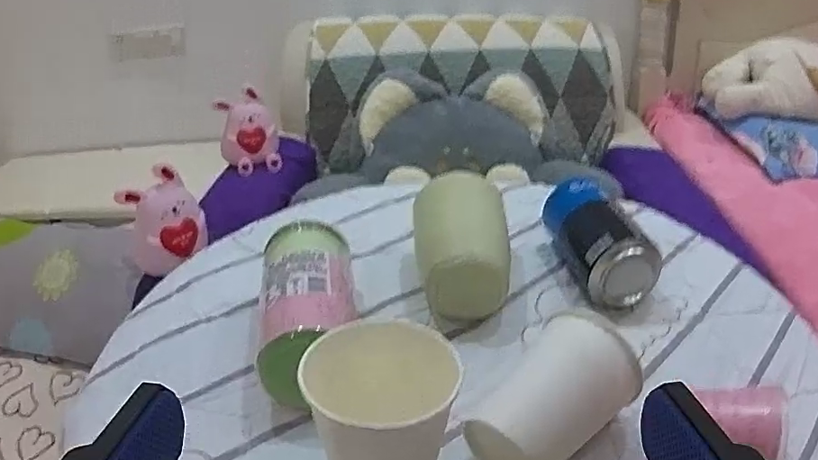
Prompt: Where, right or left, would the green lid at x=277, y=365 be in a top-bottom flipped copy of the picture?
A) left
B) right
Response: A

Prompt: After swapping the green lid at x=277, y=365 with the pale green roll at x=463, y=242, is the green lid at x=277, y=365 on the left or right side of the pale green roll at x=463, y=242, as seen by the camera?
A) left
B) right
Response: B

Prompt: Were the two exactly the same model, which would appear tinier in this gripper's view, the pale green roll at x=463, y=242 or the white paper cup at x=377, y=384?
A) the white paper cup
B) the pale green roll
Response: B

